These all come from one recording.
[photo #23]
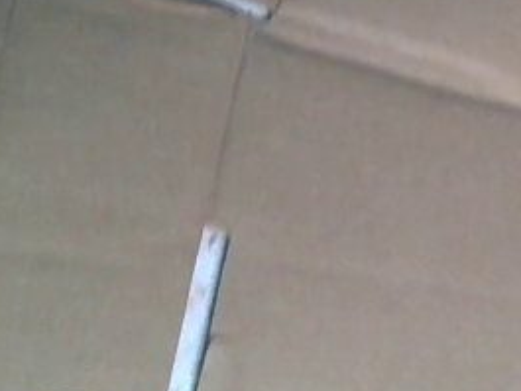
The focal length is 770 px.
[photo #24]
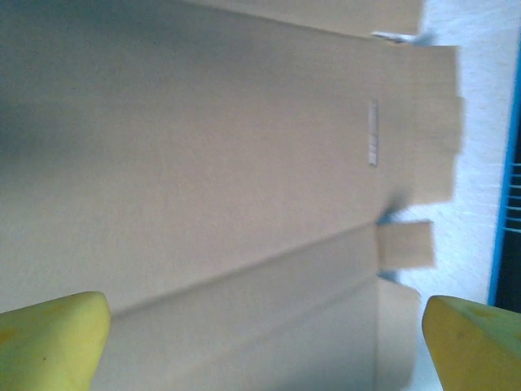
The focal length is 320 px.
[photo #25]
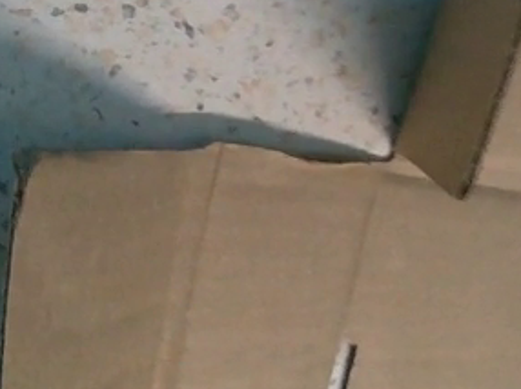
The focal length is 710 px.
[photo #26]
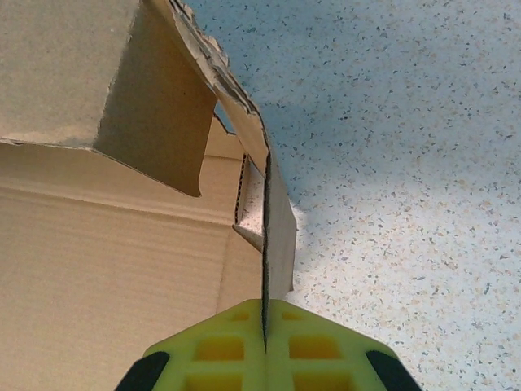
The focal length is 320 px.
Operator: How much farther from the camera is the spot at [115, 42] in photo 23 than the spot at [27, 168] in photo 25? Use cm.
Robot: 3.4
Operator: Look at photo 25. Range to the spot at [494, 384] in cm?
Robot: 23.5
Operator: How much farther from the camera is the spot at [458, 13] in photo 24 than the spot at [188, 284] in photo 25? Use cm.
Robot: 18.2
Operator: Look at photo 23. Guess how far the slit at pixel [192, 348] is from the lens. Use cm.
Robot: 18.5
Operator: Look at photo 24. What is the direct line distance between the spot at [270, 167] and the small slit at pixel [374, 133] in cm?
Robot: 11.9
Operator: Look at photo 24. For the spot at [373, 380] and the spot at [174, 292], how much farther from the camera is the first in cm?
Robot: 14.1
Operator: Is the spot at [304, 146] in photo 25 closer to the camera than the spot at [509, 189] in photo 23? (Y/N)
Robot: Y.
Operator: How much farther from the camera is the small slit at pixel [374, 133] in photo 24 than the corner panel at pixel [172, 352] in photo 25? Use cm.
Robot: 10.8
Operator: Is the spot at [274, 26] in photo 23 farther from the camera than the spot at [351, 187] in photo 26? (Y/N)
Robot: N.
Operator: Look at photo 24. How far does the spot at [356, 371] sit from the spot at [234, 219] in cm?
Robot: 21.2
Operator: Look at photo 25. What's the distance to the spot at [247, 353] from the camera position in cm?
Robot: 18.0
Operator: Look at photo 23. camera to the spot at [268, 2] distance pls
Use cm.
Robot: 18.2
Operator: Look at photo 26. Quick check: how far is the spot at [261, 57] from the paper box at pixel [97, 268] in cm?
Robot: 21.0
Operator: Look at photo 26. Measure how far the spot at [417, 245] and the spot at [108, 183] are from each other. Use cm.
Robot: 24.0
